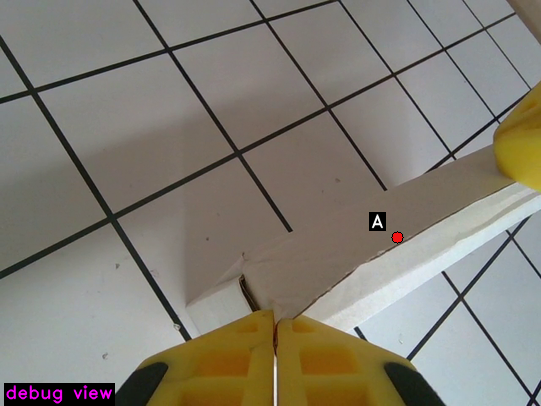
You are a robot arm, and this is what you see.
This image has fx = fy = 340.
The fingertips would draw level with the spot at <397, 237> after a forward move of 2.0 cm.
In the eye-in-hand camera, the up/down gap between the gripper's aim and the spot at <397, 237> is 1.7 cm up.
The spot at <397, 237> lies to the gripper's right.
